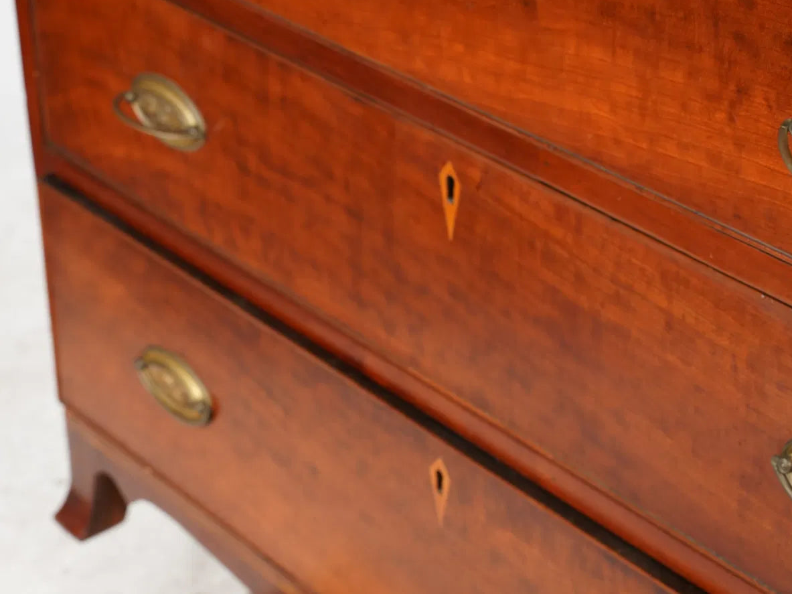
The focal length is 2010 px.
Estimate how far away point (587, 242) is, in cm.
139.2
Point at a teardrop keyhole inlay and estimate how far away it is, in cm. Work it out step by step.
Pixel: (450, 195)
Edge pixels: (449, 163), (451, 240)
Span in the image = sqrt((451 - 449)^2 + (240 - 163)^2) = 77 px
True span: about 5.7 cm
Distance = focal length * true span / span in the image = 2010 * 5.7 / 77 = 148.8 cm
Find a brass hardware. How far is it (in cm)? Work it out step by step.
Pixel: (162, 112)
Edge pixels: (126, 90), (203, 140)
Span in the image = sqrt((203 - 126)^2 + (140 - 90)^2) = 92 px
True span: about 7.6 cm
Distance = focal length * true span / span in the image = 2010 * 7.6 / 92 = 166.0 cm
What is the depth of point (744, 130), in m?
1.270
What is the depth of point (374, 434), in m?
1.644
